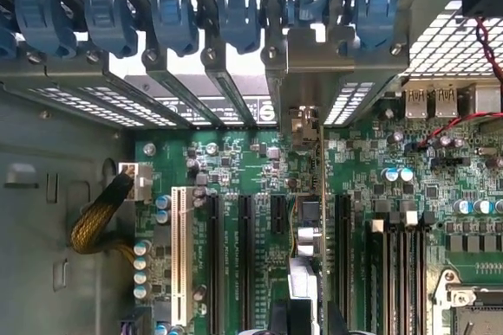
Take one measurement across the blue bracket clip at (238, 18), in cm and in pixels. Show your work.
True span ≈ 1.2 cm
Edge pixels: (219, 20), (259, 16)
Apparent span = √((259 - 219)² + (20 - 16)²) = 40 px
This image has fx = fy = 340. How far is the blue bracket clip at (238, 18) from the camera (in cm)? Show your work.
Distance from the camera = focal length · true span / apparent span = 340 · 1.2 / 40 = 10.2 cm
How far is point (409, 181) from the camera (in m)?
0.218
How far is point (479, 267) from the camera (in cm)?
21.5
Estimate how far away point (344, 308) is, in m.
0.214
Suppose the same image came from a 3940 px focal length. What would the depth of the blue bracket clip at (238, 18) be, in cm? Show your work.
Distance from the camera = focal length · true span / apparent span = 3940 · 1.2 / 40 = 118.2 cm
